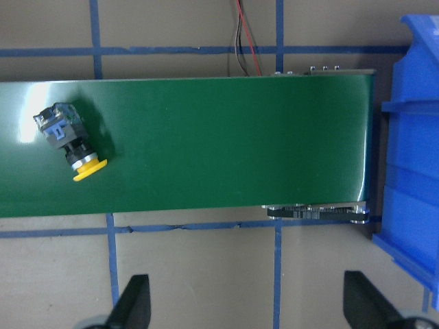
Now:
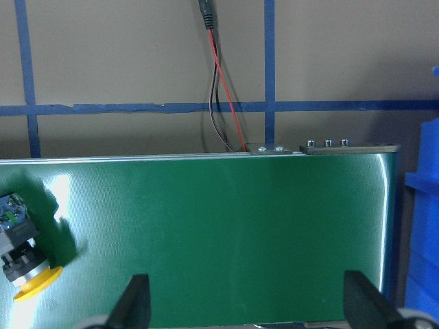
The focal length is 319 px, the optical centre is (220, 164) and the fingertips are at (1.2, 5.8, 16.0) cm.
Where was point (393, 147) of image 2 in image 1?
[371, 70]
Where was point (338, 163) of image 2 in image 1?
[331, 82]
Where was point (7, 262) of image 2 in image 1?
[69, 150]
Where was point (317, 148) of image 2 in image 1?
[317, 70]
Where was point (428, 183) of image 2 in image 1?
[399, 104]
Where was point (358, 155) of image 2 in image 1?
[346, 76]
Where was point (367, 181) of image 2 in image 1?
[353, 97]
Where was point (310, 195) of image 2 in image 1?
[310, 106]
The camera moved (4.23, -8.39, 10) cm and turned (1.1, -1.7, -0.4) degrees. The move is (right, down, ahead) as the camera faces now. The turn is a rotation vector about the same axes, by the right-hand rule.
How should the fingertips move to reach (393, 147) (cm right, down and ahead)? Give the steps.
Match in image 1: (371, 70)
Lens distortion: small
Corrected for the turn = (371, 70) rotated by (-1.1, 1.7, 0.4) degrees = (383, 76)
Shift in y = 76 - 147 = -71 px
Pixels from centre = 76 - 164 = -88 px
Depth = (focal length × move down - pixels from centre × move ahead) / shift = (319 × (-8.39) - (-88) × 10) / (-71) = (-2676.41 - (-880)) / (-71) = -1796.41 / (-71) = 25.3 cm
Right of the camera = (x - centre x) × depth / focal length = (393 - 220) × 25.3 / 319 = 13.7 cm
Down from the camera = (y - centre y) × depth / focal length = (147 - 164) × 25.3 / 319 = -1.3 cm
Offset = (right, down, depth) - fingertips = (13.7, -1.3, 25.3) - (1.2, 5.8, 16.0) = (12.5, -7.1, 9.3) cm
Between the fingers? no
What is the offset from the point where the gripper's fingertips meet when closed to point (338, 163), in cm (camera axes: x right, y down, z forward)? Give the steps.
Match in image 1: (331, 82)
Lens distortion: small
Corrected for the turn = (331, 82) rotated by (-1.1, 1.7, 0.4) degrees = (342, 88)
Shift in y = 88 - 163 = -75 px
Pixels from centre = 88 - 164 = -76 px
Depth = (focal length × move down - pixels from centre × move ahead) / shift = (319 × (-8.39) - (-76) × 10) / (-75) = (-2676.41 - (-760)) / (-75) = -1916.41 / (-75) = 25.6 cm
Right of the camera = (x - centre x) × depth / focal length = (338 - 220) × 25.6 / 319 = 9.5 cm
Down from the camera = (y - centre y) × depth / focal length = (163 - 164) × 25.6 / 319 = -0.1 cm
Offset = (right, down, depth) - fingertips = (9.5, -0.1, 25.6) - (1.2, 5.8, 16.0) = (8.3, -5.9, 9.6) cm
Between the fingers? no
